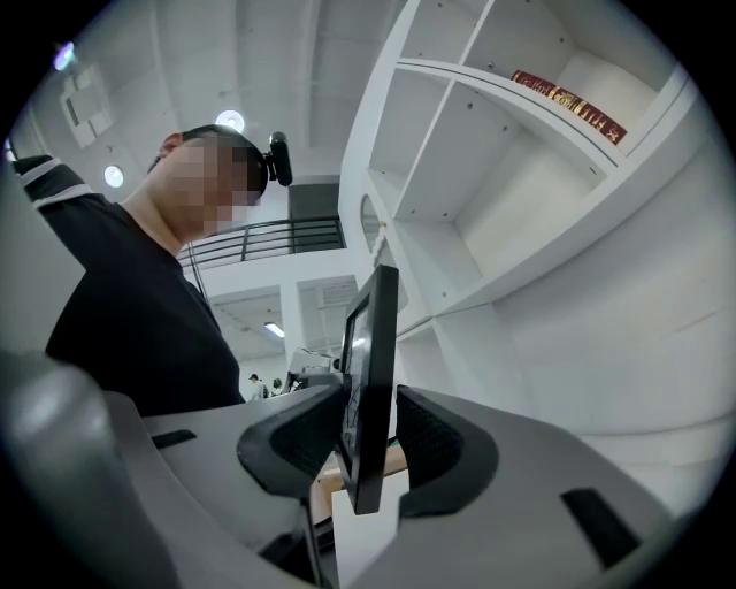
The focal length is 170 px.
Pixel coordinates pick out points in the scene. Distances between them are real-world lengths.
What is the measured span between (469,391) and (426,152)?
1.833 ft

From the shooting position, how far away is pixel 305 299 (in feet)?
9.570

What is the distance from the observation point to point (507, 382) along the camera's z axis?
375mm

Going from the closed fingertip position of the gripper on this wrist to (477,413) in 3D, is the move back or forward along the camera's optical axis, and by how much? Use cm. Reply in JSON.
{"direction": "back", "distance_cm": 4.4}

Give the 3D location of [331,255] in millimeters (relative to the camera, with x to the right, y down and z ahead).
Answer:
(-531, -623, 2379)

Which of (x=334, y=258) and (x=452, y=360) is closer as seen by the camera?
(x=452, y=360)

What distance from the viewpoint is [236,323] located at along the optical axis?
3186mm

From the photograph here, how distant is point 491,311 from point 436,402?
0.498 metres

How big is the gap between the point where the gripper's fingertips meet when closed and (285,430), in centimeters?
5.7

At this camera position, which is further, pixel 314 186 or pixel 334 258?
pixel 314 186

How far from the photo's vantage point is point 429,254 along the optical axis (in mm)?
479

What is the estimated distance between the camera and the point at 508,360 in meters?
0.402

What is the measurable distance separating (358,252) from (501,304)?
170.2 centimetres

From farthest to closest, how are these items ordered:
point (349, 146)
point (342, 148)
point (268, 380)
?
point (268, 380)
point (342, 148)
point (349, 146)

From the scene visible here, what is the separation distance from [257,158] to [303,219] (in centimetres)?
305.9

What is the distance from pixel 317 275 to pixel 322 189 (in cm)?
255.7

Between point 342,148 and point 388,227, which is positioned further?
point 342,148

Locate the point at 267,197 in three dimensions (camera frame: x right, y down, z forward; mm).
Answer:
(-2165, -2185, 3074)

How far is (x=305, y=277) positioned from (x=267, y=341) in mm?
3303

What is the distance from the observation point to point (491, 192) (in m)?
0.398

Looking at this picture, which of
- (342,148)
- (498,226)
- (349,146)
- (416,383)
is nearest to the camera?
(498,226)

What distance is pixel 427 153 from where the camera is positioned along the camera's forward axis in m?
0.317

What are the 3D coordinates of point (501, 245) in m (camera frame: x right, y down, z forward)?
(0.376, -0.155, 0.414)

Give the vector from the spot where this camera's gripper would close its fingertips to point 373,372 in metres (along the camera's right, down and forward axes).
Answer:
(0.009, -0.011, -0.009)

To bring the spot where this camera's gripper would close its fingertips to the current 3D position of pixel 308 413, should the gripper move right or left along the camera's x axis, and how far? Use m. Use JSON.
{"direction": "left", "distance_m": 0.021}

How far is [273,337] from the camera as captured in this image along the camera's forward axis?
427.3cm

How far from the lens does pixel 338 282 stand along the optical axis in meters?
2.420
